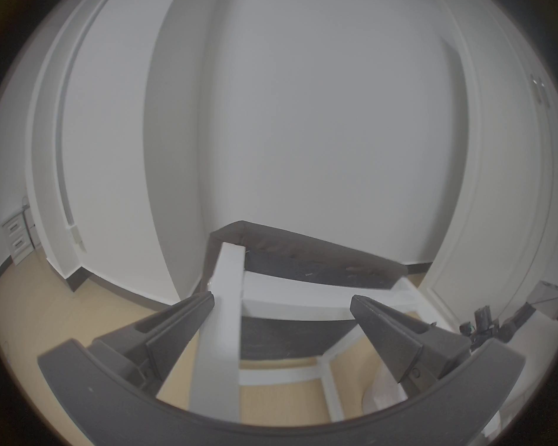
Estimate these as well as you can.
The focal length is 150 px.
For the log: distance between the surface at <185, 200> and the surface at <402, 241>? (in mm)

Best guess: 1024 mm.

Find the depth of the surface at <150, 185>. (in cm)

Maybe 29.7 cm.

